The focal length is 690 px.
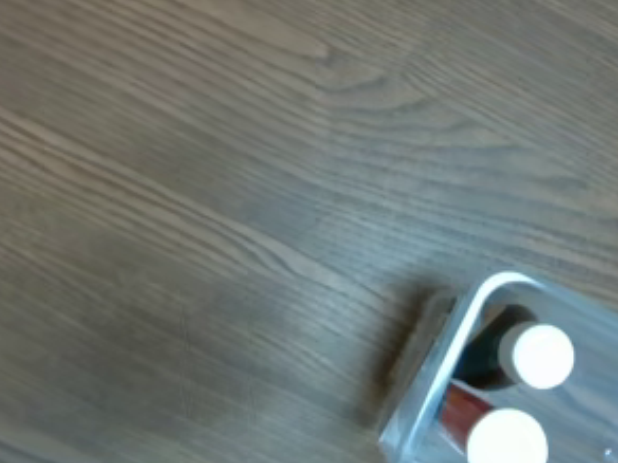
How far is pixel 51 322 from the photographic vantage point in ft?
1.308

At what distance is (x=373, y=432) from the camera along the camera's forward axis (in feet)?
1.359

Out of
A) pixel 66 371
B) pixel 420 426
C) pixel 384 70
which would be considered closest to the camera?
pixel 420 426

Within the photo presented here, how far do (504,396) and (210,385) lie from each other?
0.596 feet

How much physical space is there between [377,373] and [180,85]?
21.0 cm

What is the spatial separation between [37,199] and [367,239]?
0.643 ft

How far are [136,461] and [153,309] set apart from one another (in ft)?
0.294

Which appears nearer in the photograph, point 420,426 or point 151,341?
point 420,426

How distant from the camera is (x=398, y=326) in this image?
0.420 m

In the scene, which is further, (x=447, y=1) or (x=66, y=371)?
(x=447, y=1)

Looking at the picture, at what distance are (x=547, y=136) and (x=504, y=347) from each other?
177 millimetres

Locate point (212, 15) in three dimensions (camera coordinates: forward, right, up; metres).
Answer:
(0.421, -0.058, 0.130)

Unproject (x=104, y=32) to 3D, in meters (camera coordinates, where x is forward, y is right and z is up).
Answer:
(0.413, -0.121, 0.117)

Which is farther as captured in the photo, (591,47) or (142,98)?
(591,47)

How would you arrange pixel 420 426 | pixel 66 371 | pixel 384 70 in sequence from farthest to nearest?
pixel 384 70, pixel 66 371, pixel 420 426

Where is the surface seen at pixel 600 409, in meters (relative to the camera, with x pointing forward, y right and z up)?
(0.430, 0.186, -0.113)

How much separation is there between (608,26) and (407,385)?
0.266 metres

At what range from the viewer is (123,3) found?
416 mm

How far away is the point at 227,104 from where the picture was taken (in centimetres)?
41.8

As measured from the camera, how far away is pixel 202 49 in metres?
0.419

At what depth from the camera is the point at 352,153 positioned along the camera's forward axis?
1.391 feet

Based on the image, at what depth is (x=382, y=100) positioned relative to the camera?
0.428 m

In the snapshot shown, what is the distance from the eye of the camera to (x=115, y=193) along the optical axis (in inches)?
16.05
